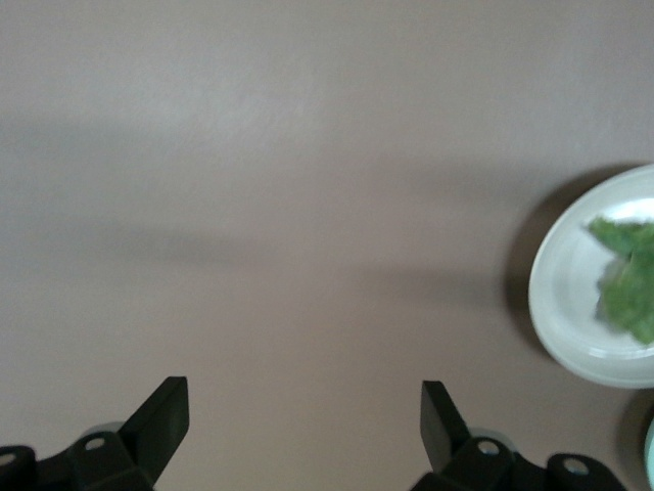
sideways move to the beige plate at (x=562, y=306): Right: 22 centimeters
the lettuce lateral displacement from the fingertips: Right: 27 centimeters
the lettuce along-axis distance ahead of gripper: 18 centimeters
gripper approach offset of the beige plate: 19 centimeters
